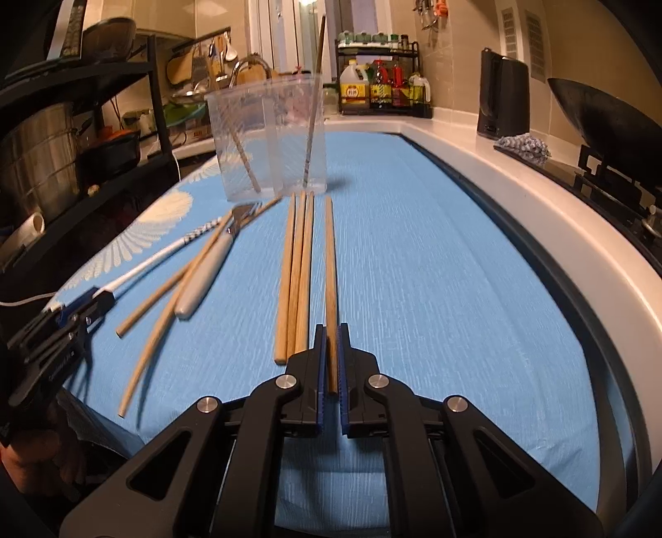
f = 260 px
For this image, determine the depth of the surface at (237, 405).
0.070 metres.
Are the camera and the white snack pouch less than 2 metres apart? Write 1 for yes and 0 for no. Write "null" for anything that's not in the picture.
null
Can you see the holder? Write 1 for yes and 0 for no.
1
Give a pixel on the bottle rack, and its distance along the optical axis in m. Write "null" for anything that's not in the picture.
(380, 87), 0.902 metres
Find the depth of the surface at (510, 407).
0.088 metres.
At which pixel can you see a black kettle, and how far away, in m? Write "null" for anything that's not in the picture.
(502, 95), 0.384 metres
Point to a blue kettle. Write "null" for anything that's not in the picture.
null
